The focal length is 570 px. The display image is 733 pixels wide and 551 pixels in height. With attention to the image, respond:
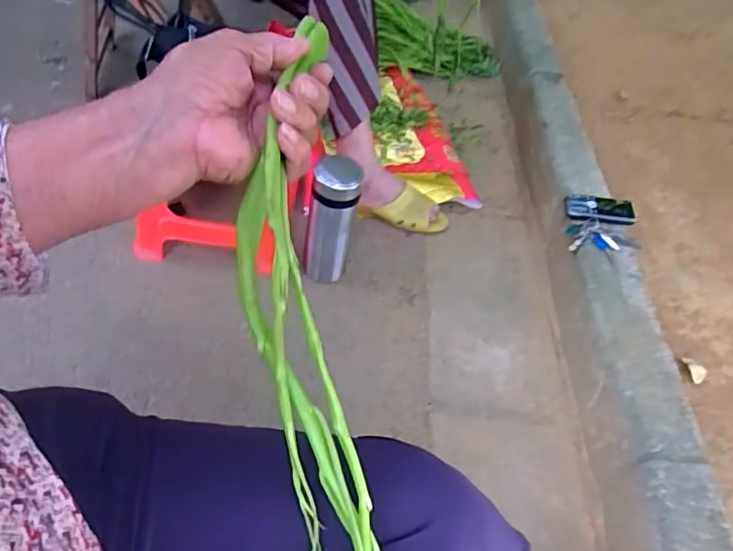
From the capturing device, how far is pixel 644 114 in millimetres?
1427

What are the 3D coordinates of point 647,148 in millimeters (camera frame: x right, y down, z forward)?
(622, -278, 1341)

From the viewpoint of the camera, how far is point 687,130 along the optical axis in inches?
55.05

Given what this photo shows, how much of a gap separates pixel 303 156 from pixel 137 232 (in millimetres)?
754

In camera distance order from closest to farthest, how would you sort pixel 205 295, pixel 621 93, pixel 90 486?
pixel 90 486, pixel 205 295, pixel 621 93

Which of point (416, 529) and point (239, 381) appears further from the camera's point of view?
point (239, 381)

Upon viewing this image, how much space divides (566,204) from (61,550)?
0.99 m

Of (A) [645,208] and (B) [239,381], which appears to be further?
(A) [645,208]

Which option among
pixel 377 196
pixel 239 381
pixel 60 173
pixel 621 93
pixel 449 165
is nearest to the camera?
pixel 60 173

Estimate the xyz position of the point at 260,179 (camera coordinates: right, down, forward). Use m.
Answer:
(-0.066, -0.058, 0.354)

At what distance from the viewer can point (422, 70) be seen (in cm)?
156.0

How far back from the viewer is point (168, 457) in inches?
15.67

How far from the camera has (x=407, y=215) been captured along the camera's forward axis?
1181 millimetres

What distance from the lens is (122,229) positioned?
3.416ft

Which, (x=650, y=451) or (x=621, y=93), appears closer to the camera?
(x=650, y=451)

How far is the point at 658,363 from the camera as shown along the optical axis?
34.00 inches

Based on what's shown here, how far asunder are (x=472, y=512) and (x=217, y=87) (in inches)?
13.59

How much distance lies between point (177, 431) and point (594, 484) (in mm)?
678

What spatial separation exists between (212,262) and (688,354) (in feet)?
2.74

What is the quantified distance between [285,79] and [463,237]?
0.88m

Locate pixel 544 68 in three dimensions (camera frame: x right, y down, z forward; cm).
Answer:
(39.6, -46.1, 135.6)

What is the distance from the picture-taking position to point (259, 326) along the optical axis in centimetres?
35.0

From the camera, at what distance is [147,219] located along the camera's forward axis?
98.9 cm
